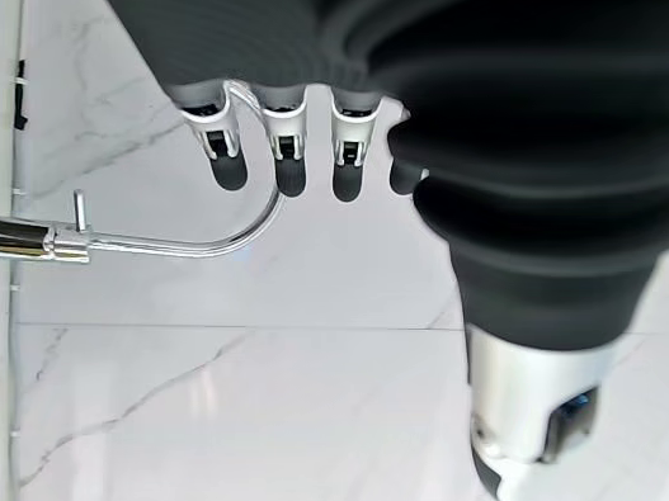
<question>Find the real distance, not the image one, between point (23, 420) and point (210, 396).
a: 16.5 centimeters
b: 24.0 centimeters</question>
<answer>b</answer>
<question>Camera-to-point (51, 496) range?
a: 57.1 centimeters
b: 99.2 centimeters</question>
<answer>a</answer>
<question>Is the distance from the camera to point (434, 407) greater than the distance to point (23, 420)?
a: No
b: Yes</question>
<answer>b</answer>
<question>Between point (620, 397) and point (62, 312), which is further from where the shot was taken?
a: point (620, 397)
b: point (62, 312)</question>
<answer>a</answer>
